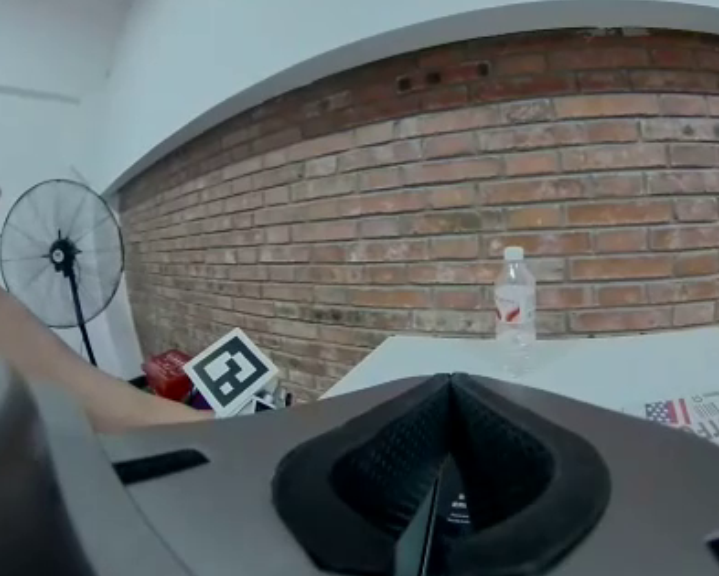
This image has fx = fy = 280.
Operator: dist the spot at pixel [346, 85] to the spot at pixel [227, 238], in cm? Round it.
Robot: 69 cm.
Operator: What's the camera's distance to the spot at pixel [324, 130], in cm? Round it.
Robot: 71 cm.
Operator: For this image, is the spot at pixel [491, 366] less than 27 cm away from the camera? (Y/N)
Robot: N.
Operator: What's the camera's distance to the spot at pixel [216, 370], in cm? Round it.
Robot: 25 cm.
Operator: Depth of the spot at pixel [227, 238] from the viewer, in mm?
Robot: 1044 mm.
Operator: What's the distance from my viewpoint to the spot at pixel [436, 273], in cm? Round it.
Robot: 63 cm.
